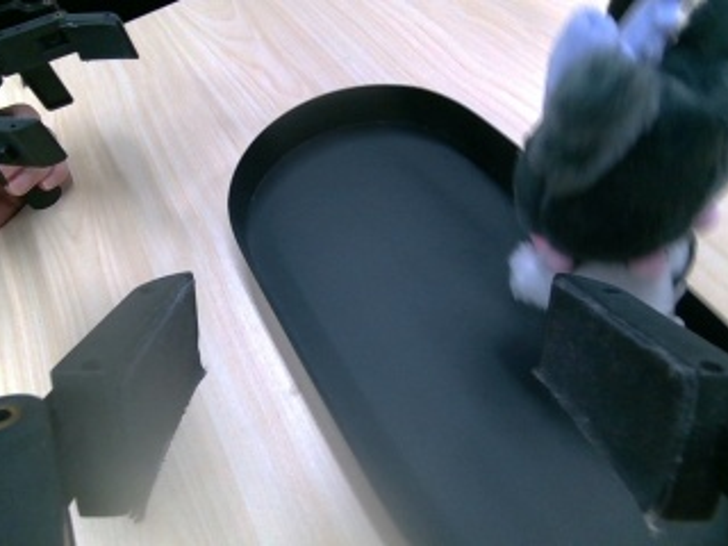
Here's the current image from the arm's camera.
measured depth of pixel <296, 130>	0.313 metres
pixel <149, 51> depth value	0.409 metres
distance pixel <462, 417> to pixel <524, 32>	0.294 metres
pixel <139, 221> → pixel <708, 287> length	0.316 metres
